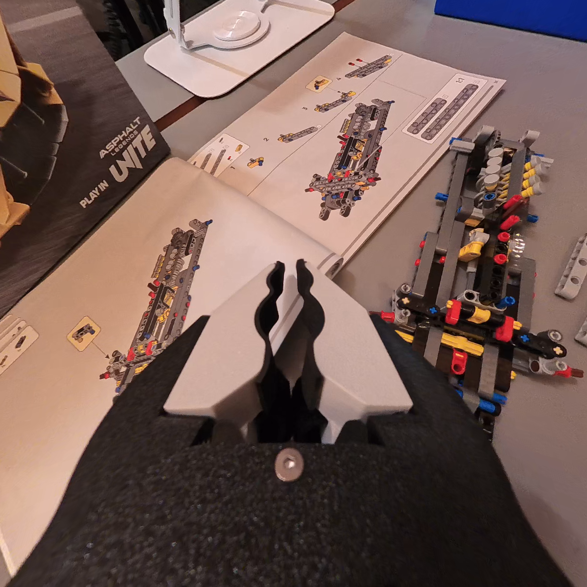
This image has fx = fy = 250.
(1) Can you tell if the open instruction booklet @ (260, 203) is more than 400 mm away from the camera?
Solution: no
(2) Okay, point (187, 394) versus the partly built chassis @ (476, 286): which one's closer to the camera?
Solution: point (187, 394)
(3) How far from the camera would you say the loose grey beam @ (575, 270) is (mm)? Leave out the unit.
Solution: 164
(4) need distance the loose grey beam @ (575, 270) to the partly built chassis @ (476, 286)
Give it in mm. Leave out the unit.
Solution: 75
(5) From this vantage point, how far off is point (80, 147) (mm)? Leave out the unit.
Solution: 194
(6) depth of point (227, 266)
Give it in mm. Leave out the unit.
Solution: 184
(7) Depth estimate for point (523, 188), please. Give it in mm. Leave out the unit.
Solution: 163
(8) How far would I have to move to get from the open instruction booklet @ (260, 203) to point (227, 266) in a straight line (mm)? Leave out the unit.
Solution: 70
